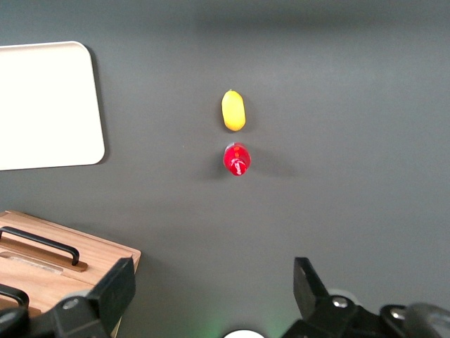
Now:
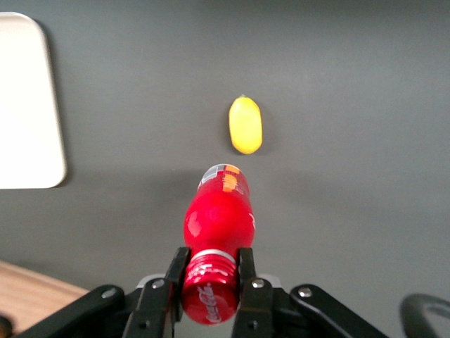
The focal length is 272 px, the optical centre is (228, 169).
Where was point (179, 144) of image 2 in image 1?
[187, 127]
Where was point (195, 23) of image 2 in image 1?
[195, 42]
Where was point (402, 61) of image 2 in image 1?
[341, 61]
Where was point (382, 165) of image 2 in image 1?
[334, 136]
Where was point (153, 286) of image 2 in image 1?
on the gripper
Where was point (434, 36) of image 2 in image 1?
[360, 43]
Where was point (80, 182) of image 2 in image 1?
[115, 159]
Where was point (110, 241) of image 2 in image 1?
[137, 203]
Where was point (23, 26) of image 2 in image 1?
[78, 50]
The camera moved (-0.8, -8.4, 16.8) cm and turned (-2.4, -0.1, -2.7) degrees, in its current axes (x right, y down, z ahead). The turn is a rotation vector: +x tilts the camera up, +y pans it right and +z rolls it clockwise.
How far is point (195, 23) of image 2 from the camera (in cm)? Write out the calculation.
Match in image 1: (195, 42)
Lens distortion: small
Without the rotation = (195, 42) rotated by (2.4, 0.1, 2.7) degrees = (201, 26)
Shift in x = 201 - 195 = 6 px, too small to triangulate
Estimated depth: about 40.6 cm
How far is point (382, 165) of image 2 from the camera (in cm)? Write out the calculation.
Match in image 1: (334, 136)
Lens distortion: small
Without the rotation = (334, 136) rotated by (2.4, 0.1, 2.7) degrees = (337, 129)
Shift in x = 337 - 382 = -45 px
Pixels from centre = 337 - 228 = 109 px
Depth = (focal length * move right - pixels from centre * move ahead) / shift = (272 * (-0.8) - 109 * 16.8) / (-45) = (-217.6 - 1831.2) / (-45) = -2048.8 / (-45) = 45.5 cm
